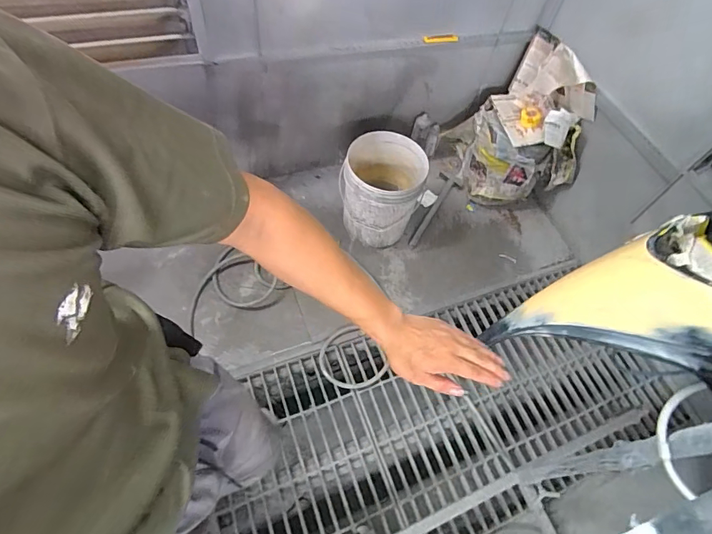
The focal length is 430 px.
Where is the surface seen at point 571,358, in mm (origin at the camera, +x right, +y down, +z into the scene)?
(819, 347, 1571)

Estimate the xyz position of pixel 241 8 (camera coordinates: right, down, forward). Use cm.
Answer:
(-30.6, -69.8, 116.1)

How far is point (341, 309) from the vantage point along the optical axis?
51.8 centimetres

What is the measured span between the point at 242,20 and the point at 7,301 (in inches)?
47.76

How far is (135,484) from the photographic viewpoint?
13.89 inches

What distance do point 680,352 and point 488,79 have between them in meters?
1.428

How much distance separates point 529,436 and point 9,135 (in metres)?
1.554

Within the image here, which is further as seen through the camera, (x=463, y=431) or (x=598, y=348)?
(x=598, y=348)

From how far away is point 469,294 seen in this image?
1.648 m

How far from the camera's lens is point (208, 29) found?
1180 mm

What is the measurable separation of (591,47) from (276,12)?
117.9 cm

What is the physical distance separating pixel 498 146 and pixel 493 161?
115 mm

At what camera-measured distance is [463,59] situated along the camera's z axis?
1.586m

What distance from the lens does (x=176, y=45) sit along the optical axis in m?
1.110

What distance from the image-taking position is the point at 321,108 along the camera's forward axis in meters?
1.524

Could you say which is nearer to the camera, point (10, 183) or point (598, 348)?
point (10, 183)

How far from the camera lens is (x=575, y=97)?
1553mm

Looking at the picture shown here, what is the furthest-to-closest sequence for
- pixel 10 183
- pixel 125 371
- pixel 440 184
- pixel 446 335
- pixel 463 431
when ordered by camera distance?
pixel 440 184 → pixel 463 431 → pixel 446 335 → pixel 125 371 → pixel 10 183

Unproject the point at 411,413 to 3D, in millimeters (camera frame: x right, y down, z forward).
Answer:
(190, 493, 1436)

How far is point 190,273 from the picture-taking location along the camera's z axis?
1519mm

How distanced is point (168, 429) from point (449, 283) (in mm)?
1381

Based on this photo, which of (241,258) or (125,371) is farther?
(241,258)

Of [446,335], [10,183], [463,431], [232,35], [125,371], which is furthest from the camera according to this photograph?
[463,431]
